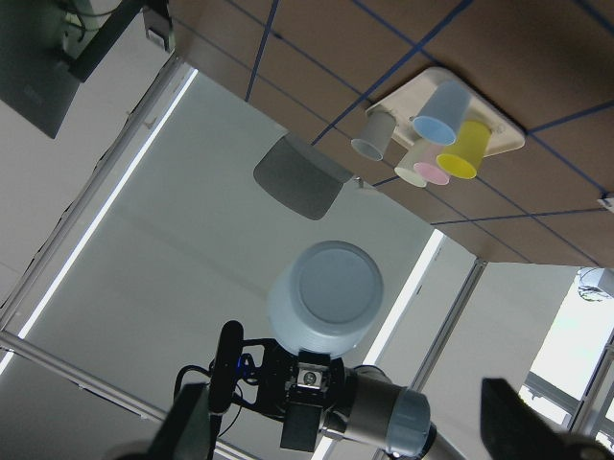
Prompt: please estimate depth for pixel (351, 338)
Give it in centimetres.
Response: 37.2

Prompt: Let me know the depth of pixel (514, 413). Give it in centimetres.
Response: 12.3

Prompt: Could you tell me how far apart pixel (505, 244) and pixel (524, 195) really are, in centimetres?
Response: 30.7

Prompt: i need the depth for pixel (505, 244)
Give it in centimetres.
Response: 118.5

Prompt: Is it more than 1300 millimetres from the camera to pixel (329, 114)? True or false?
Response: False.

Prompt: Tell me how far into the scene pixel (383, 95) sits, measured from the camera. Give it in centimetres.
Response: 84.4

